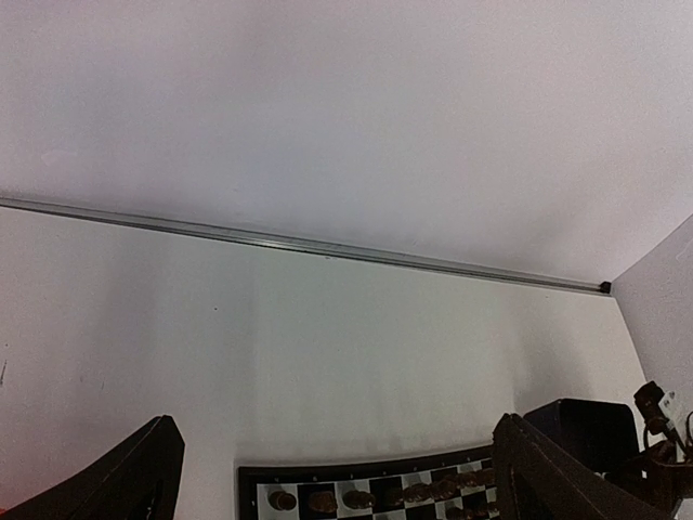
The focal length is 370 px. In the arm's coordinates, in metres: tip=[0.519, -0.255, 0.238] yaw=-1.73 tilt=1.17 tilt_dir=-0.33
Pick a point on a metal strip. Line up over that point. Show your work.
Metal strip: pixel (246, 237)
Going straight down, the gripper lands at: (236, 482)
Error right in the image ~ -0.022 m, after correcting for the viewing angle (in raw pixels, the point is right of the landing spot)
Error up in the image ~ 0.263 m
Image right, in the arm's axes = (cos(yaw), sin(yaw)) = (cos(-1.73), sin(-1.73)) = (-0.159, -0.987)
Image up, in the arm's axes = (-sin(yaw), cos(yaw)) = (0.987, -0.159)
Move = error right * image right + error up * image up = -0.022 * (-0.159, -0.987) + 0.263 * (0.987, -0.159) = (0.263, -0.020) m
Target = tip + move = (0.519, -0.255) + (0.263, -0.020) = (0.782, -0.275) m
Distance to move = sqrt(0.263**2 + (-0.020)**2) = 0.264 m
Lined up already (within 0.02 m)? 0.264 >= 0.02, so no
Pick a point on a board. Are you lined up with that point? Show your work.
Board: pixel (376, 479)
Going straight down, the gripper lands at: (236, 482)
Error right in the image ~ 0.118 m
Error up in the image ~ 0.010 m
Image right, in the arm's axes = (cos(yaw), sin(yaw)) = (cos(-1.73), sin(-1.73)) = (-0.159, -0.987)
Image up, in the arm's axes = (-sin(yaw), cos(yaw)) = (0.987, -0.159)
Move = error right * image right + error up * image up = 0.118 * (-0.159, -0.987) + 0.010 * (0.987, -0.159) = (-0.009, -0.118) m
Target = tip + move = (0.519, -0.255) + (-0.009, -0.118) = (0.510, -0.373) m
Distance to move = sqrt((-0.009)**2 + (-0.118)**2) = 0.118 m
Lined up (within 0.02 m)? 0.118 >= 0.02, so no
